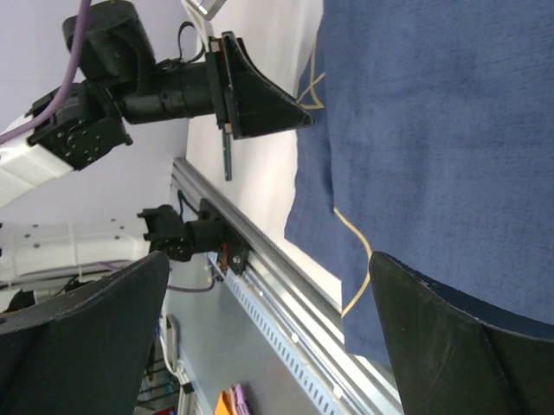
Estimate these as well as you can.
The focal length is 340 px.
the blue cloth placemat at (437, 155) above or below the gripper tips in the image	above
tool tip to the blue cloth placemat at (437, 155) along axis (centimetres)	13.6
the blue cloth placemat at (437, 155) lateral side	right
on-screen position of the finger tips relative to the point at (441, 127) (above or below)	below
